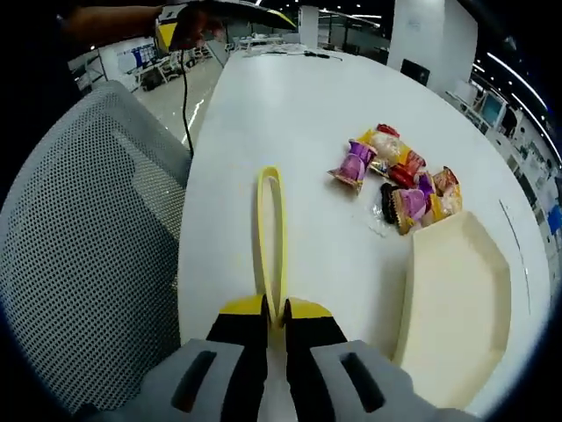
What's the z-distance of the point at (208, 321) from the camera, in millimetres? 112 millimetres
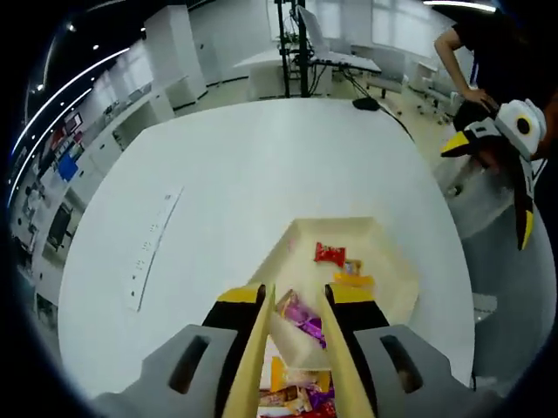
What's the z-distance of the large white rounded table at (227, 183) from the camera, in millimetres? 359 millimetres
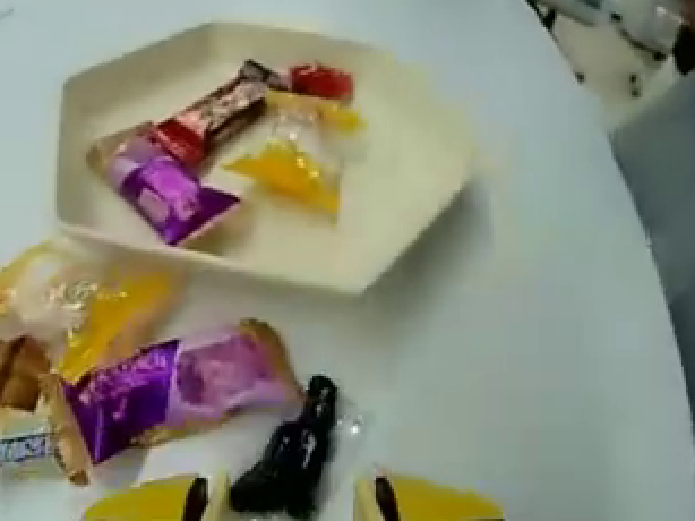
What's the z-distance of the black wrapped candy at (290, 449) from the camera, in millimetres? 142 millimetres
